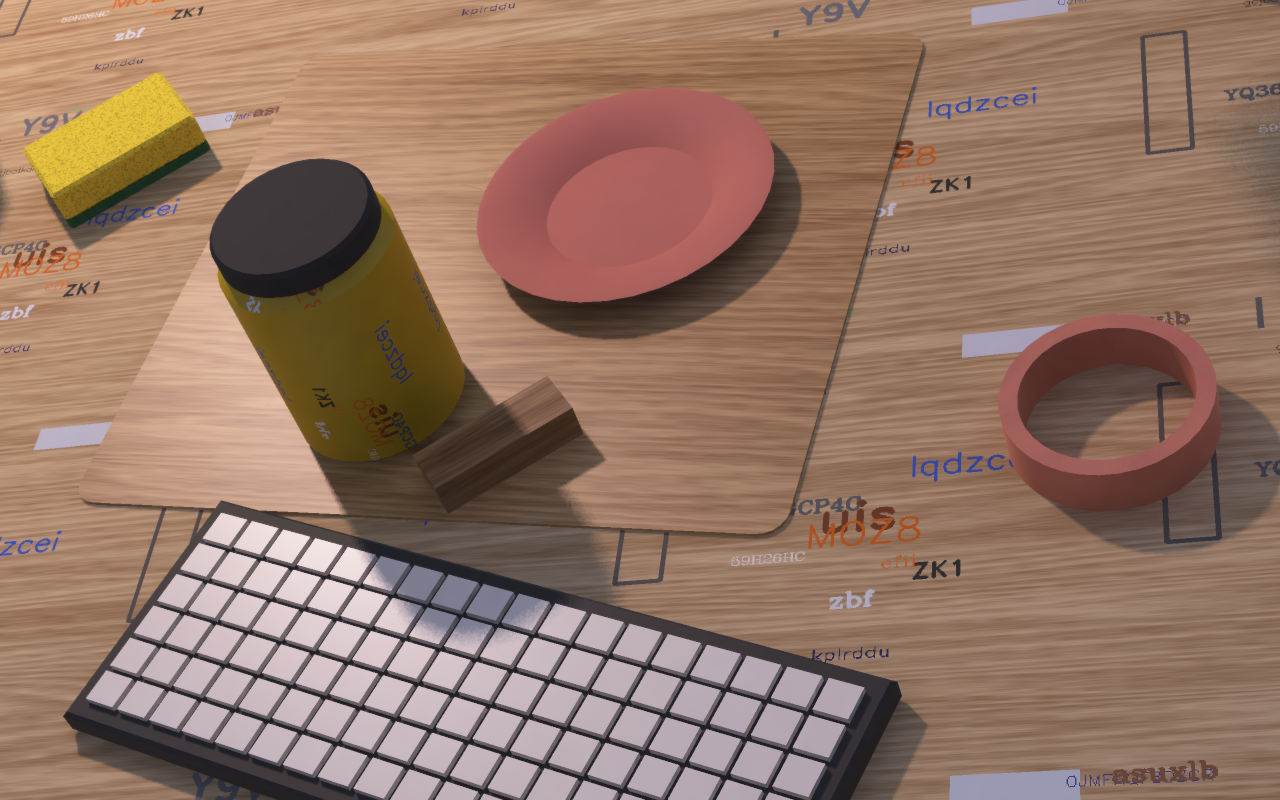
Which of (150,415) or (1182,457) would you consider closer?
(1182,457)

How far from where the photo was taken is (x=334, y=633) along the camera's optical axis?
1.022 m

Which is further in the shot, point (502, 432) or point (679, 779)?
point (502, 432)

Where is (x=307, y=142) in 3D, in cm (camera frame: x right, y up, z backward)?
(-18.7, 14.5, -129.8)

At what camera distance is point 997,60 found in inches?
46.85

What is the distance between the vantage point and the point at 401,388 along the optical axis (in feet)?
3.540

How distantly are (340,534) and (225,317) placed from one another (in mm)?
198

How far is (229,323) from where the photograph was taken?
47.61 inches

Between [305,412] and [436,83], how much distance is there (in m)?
0.286

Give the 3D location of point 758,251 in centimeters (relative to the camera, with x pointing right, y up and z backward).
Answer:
(5.8, 7.3, -113.8)

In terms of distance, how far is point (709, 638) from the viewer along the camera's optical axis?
0.968m

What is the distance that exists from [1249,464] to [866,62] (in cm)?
34.6

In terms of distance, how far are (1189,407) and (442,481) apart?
337 millimetres

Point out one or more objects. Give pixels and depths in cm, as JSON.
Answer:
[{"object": "block", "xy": [498, 444], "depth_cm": 106.9}, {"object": "plate", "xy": [625, 195], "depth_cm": 118.7}]

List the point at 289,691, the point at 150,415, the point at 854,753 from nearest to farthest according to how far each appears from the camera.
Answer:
the point at 854,753
the point at 289,691
the point at 150,415

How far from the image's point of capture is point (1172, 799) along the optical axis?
87.4cm

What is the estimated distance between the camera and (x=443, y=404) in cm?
110.4

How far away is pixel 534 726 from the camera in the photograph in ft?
3.141
